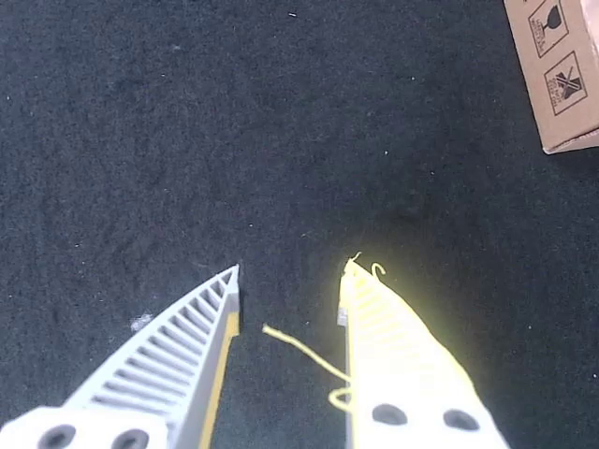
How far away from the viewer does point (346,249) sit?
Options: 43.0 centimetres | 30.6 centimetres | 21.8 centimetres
21.8 centimetres
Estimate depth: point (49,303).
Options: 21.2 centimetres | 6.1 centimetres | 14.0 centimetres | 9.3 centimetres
21.2 centimetres
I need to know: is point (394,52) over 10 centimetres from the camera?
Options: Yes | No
Yes
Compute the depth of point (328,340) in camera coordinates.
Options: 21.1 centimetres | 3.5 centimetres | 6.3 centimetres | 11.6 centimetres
21.1 centimetres
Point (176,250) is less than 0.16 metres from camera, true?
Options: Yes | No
No
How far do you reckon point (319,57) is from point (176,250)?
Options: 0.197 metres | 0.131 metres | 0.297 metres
0.131 metres
